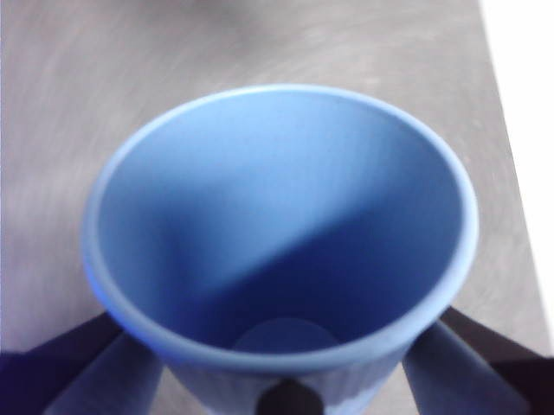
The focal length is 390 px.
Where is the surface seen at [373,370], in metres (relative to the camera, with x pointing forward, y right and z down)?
(0.066, 0.015, 0.028)

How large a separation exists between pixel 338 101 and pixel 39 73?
5.32 inches

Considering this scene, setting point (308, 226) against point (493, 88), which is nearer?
point (308, 226)

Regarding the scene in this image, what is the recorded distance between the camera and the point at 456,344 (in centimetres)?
8.7

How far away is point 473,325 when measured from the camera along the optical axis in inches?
3.77

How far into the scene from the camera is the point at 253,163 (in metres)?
0.113

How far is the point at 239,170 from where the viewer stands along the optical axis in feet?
0.370

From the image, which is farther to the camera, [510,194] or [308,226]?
[510,194]

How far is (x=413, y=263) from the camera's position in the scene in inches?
3.78

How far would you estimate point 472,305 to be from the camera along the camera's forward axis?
19.29 inches

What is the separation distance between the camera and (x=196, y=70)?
220mm

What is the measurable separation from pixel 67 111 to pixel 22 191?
0.039 m

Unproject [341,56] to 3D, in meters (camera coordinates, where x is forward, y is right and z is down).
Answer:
(0.320, 0.047, -0.123)

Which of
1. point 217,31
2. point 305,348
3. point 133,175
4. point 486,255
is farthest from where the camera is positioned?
point 486,255

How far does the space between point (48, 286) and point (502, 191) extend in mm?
624

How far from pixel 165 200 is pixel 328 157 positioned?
46 mm

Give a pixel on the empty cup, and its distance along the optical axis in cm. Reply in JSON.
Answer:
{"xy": [281, 225], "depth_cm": 12.9}

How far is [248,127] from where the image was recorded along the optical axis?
106mm
